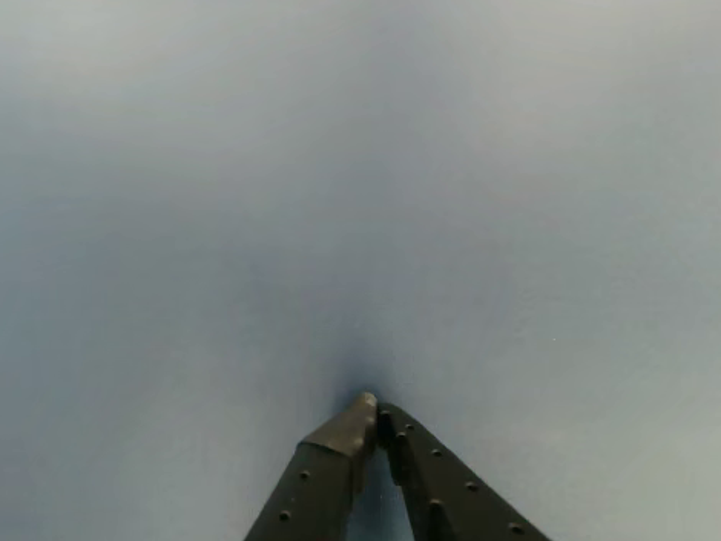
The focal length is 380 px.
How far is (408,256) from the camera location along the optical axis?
0.15m

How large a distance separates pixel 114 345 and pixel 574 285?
0.18 metres

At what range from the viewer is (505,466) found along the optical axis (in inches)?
5.62

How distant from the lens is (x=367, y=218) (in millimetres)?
157

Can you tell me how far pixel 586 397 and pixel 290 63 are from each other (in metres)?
0.18

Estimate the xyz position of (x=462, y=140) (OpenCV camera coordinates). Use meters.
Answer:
(0.041, -0.054, 0.164)

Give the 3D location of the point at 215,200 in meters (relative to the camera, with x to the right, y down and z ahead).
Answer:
(-0.064, -0.031, 0.157)

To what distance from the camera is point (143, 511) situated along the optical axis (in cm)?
13.5

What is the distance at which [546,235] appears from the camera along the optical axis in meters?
0.16

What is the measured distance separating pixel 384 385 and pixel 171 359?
86 mm

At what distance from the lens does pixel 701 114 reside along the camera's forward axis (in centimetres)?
16.7

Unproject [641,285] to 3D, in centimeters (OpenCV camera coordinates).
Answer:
(10.1, 0.6, 15.5)

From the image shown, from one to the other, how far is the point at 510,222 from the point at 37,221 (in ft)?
0.68

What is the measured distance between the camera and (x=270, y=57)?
16.9 centimetres

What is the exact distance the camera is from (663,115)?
16.7cm

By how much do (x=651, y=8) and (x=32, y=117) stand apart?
28.5 cm

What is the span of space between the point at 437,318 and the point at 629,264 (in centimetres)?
7.3

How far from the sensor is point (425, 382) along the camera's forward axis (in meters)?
0.15
